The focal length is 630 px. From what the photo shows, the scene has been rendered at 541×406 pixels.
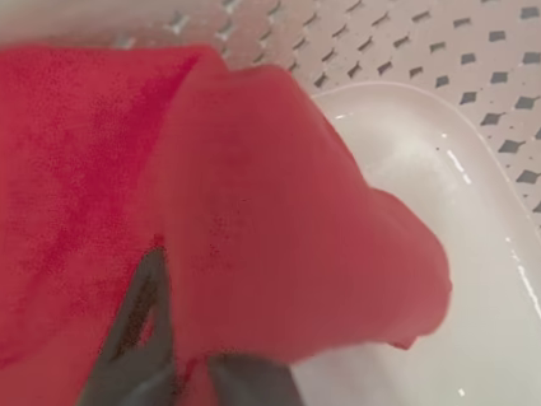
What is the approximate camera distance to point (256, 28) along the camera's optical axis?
147 millimetres

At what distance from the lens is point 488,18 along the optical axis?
0.184 meters

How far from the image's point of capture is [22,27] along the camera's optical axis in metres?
0.111

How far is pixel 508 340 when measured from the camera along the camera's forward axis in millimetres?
255

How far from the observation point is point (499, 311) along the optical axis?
0.255m

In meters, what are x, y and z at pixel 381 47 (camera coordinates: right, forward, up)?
(0.032, 0.190, 0.045)

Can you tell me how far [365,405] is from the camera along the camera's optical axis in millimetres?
246

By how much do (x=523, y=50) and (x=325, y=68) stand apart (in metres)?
0.061

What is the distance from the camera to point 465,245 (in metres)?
0.253

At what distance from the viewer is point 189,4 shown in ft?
0.416

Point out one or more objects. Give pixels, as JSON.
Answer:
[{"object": "red garment", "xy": [70, 169]}]

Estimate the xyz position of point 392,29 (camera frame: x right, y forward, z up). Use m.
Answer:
(0.033, 0.179, 0.047)

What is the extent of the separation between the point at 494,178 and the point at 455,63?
61 millimetres
